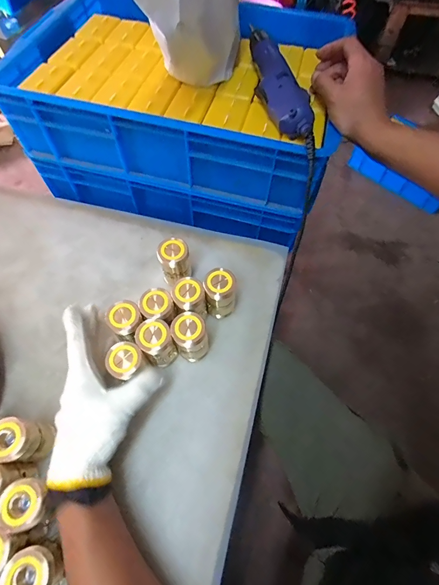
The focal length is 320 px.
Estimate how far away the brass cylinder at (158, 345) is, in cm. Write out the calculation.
Edges: (143, 321), (172, 363)
Physical size across the line of sight: about 6.3 cm
Size in pixels = sqrt((172 - 143)^2 + (363 - 321)^2) = 51 px
Distance from the camera = focal length * physical size / size in pixels = 320 * 6.3 / 51 = 39.5 cm
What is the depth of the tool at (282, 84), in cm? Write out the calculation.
Edges: (250, 37), (312, 133)
Physical size across the line of sight: about 15.0 cm
Size in pixels = sqrt((312 - 250)^2 + (133 - 37)^2) = 114 px
Distance from the camera = focal length * physical size / size in pixels = 320 * 15.0 / 114 = 42.1 cm
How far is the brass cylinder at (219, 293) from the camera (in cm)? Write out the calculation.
Edges: (216, 268), (225, 317)
Physical size across the line of sight: about 6.7 cm
Size in pixels = sqrt((225 - 216)^2 + (317 - 268)^2) = 50 px
Distance from the camera = focal length * physical size / size in pixels = 320 * 6.7 / 50 = 42.9 cm
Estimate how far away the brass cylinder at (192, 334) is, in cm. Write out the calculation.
Edges: (190, 311), (190, 362)
Physical size across the line of sight: about 6.3 cm
Size in pixels = 362 - 311 = 51 px
Distance from the camera = focal length * physical size / size in pixels = 320 * 6.3 / 51 = 39.5 cm
